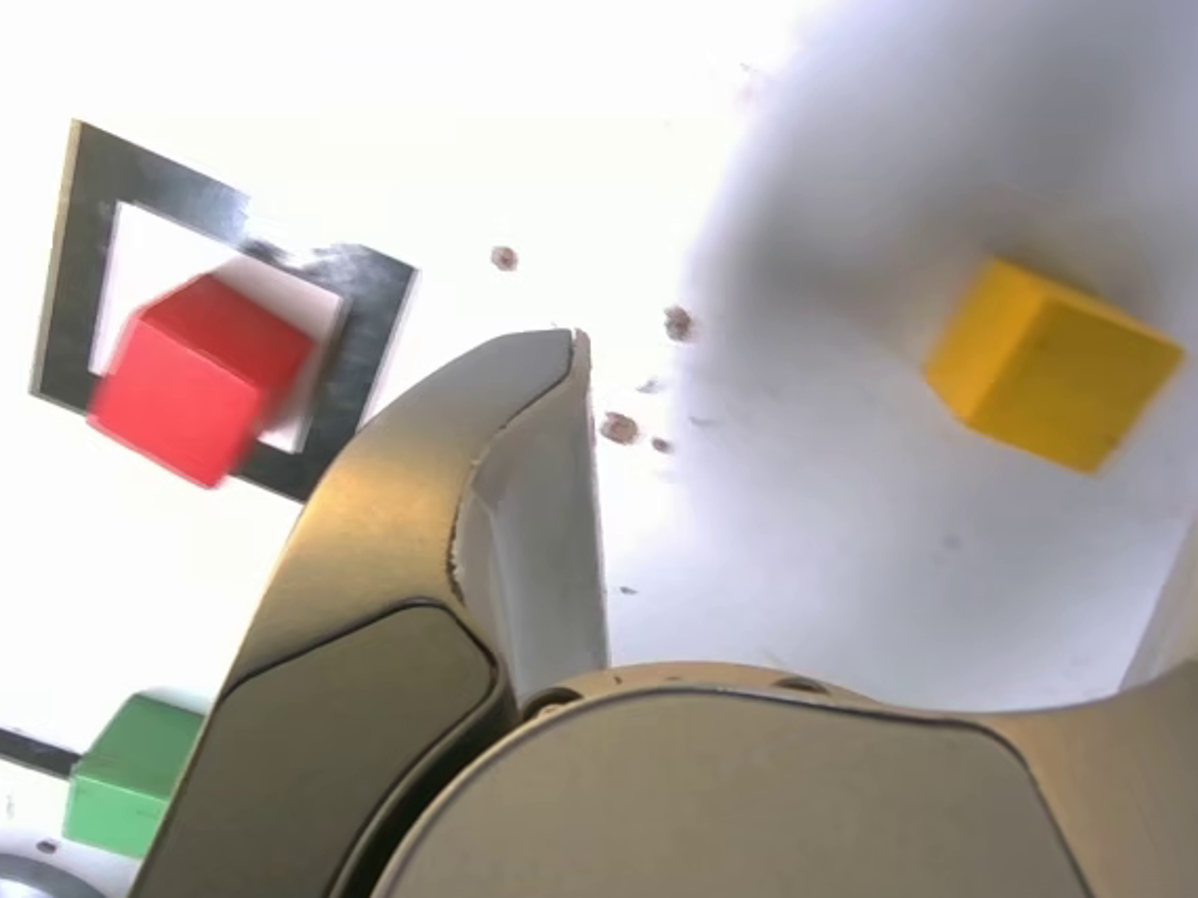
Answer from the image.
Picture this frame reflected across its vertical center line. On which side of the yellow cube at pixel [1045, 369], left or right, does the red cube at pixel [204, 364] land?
Right
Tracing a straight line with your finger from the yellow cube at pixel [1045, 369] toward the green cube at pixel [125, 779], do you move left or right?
Left
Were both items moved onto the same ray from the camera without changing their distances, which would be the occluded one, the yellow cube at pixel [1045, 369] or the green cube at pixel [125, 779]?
The green cube
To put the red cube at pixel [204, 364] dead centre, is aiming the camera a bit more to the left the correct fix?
Yes
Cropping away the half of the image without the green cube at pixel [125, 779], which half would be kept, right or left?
Left
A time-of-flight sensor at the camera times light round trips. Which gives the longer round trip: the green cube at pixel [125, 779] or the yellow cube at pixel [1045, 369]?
The green cube
